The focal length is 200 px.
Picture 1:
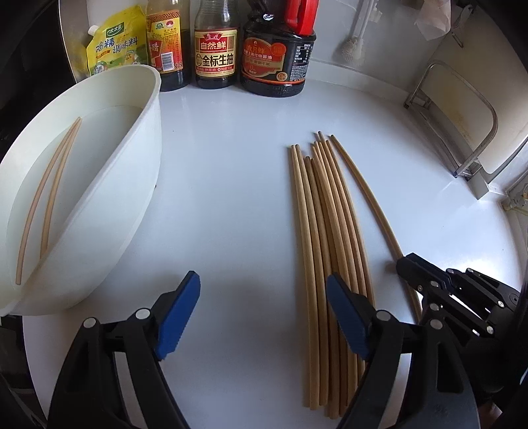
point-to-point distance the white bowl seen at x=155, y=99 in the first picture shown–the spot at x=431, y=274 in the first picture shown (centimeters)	23.6
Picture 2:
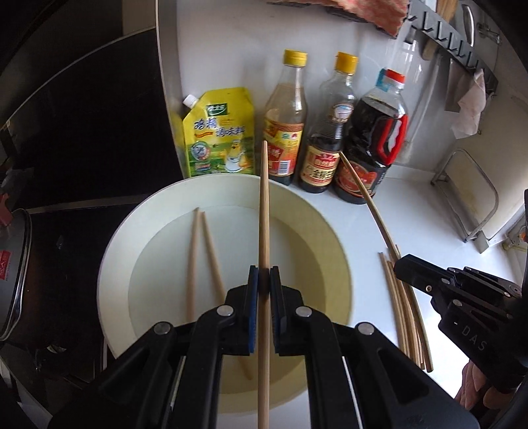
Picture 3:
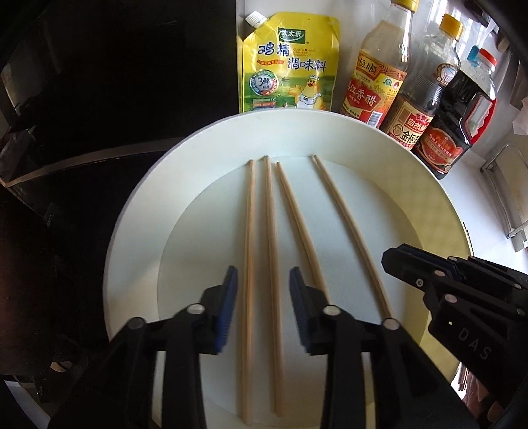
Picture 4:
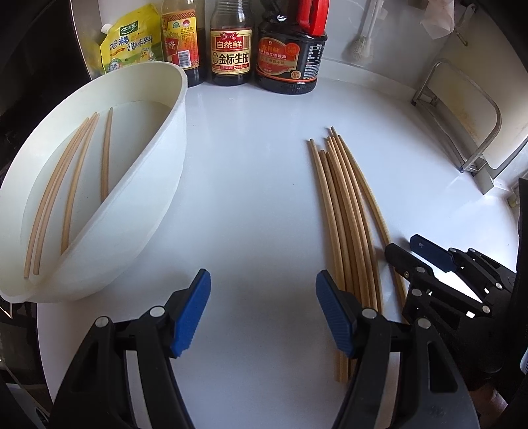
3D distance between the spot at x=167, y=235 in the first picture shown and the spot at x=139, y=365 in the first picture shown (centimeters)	11.3
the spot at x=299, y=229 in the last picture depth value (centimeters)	16.6
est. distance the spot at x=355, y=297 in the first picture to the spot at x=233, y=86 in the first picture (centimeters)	31.5
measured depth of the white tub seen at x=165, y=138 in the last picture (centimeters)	10.0
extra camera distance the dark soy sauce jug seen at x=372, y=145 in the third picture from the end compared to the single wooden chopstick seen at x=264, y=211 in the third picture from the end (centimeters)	12.6
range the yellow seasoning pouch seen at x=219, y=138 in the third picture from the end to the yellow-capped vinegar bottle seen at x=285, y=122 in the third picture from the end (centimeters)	12.5
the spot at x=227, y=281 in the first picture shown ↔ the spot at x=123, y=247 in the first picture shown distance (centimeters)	8.1
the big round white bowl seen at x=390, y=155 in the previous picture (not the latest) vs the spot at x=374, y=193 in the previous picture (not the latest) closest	big round white bowl seen at x=390, y=155 in the previous picture (not the latest)
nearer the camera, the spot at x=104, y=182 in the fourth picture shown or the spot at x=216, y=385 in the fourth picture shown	spot at x=216, y=385 in the fourth picture shown
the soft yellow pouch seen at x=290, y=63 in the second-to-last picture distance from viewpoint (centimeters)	20.0
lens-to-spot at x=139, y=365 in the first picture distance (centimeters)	4.5
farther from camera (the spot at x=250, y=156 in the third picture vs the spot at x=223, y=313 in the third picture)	spot at x=250, y=156 in the third picture
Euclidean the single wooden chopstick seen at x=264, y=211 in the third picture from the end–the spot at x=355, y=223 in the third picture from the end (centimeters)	25.3
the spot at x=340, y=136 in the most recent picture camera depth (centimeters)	21.9
